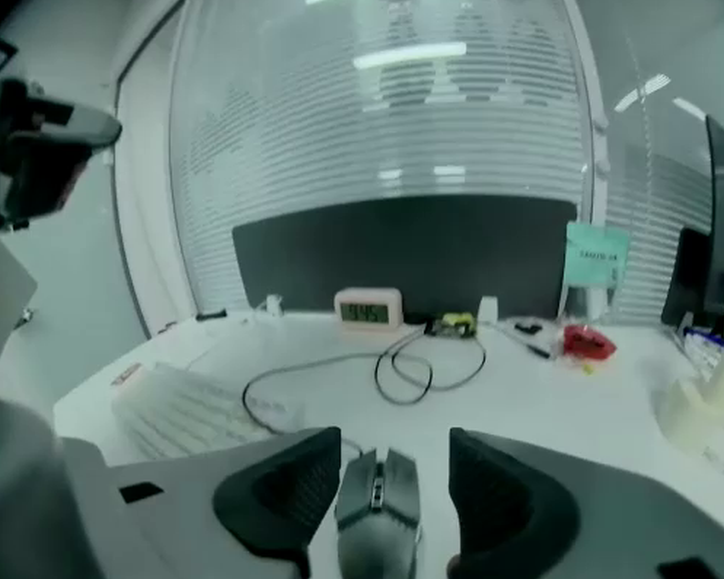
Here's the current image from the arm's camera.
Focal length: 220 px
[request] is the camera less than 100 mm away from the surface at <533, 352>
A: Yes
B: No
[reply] B: No
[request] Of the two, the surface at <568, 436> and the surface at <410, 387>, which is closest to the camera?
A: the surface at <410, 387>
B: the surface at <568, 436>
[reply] B: the surface at <568, 436>
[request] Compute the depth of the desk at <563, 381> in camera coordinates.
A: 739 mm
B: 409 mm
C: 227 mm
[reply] C: 227 mm
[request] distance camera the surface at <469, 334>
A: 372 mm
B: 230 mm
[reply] A: 372 mm
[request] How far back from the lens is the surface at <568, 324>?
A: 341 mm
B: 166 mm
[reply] A: 341 mm
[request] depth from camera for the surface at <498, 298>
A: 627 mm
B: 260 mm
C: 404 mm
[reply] C: 404 mm
